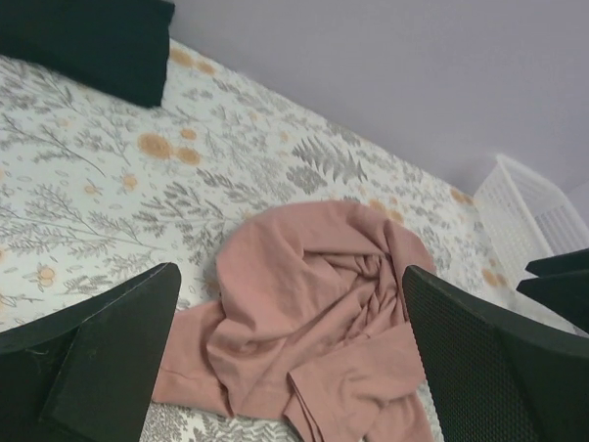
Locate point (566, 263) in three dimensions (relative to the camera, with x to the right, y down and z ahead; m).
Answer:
(0.299, 0.047, 0.417)

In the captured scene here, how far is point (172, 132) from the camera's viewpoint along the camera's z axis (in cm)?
47.9

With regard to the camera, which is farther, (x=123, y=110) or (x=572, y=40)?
(x=572, y=40)

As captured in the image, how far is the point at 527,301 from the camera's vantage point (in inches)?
28.65

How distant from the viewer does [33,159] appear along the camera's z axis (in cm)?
35.9

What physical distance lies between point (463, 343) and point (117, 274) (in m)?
0.32

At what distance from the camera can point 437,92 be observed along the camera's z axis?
28.04 inches

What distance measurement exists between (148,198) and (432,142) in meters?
0.61

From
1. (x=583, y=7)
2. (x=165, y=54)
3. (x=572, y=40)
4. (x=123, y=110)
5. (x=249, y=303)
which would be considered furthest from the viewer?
(x=572, y=40)

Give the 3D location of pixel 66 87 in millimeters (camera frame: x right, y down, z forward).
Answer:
(-258, -151, 429)

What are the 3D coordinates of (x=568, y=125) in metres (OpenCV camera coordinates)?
(0.557, -0.193, 0.776)

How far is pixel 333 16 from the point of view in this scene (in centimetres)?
60.9

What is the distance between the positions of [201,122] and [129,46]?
0.425 feet

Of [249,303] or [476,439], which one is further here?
[249,303]

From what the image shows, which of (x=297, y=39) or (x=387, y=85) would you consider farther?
(x=387, y=85)

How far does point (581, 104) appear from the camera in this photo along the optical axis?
0.74 meters

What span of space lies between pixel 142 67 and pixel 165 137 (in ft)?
0.33

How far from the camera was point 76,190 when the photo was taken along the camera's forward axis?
0.37 meters

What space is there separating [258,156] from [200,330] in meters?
0.28

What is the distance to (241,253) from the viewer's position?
39.3cm

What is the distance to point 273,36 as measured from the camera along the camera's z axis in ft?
2.07

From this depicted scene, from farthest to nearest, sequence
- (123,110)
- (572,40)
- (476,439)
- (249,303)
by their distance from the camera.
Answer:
(572,40) → (123,110) → (249,303) → (476,439)

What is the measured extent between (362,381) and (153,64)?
18.26 inches
